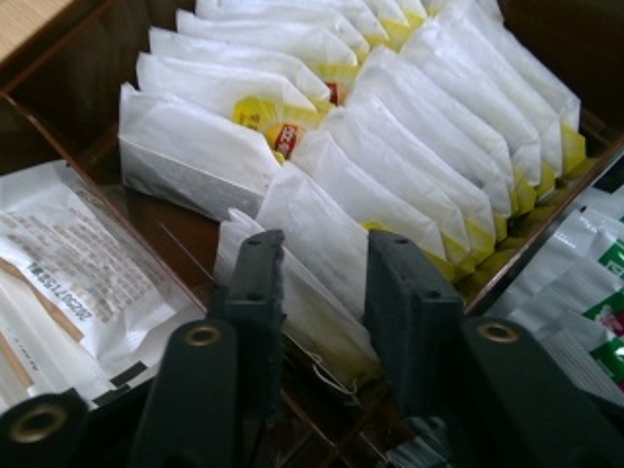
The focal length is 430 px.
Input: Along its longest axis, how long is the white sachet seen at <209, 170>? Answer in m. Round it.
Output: Around 0.05 metres
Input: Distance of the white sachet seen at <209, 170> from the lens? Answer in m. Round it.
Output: Around 0.14 metres
